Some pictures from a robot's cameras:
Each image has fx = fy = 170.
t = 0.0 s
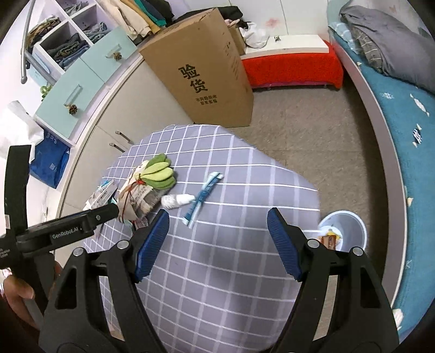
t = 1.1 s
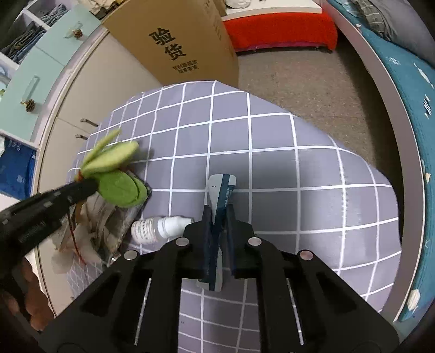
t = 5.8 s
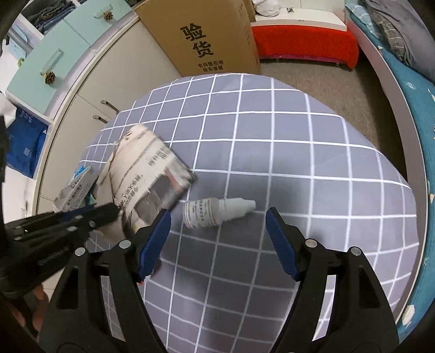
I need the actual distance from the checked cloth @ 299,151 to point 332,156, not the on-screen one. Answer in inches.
1.3
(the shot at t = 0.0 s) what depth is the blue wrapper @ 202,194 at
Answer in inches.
10.5
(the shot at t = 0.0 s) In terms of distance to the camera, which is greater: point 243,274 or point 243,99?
point 243,99
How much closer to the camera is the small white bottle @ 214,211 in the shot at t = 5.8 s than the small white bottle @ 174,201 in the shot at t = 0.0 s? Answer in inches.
5.6
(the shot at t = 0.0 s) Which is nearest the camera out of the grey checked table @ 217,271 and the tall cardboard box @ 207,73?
grey checked table
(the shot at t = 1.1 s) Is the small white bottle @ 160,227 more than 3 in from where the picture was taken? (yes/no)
yes
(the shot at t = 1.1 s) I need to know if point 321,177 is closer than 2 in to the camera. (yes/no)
no
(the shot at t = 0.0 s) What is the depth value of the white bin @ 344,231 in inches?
23.5
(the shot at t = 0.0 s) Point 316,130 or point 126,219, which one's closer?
point 126,219
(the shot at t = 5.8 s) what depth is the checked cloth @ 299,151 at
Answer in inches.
5.5
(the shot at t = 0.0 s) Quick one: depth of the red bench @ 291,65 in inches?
38.1
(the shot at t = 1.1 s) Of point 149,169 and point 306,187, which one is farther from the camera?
point 149,169
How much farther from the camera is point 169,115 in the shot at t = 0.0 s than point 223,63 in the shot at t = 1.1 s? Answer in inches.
11.0
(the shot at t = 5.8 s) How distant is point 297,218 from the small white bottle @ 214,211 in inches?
2.7
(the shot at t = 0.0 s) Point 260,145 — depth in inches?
43.5
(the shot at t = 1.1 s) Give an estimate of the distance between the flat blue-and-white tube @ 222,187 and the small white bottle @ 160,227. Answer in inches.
2.6
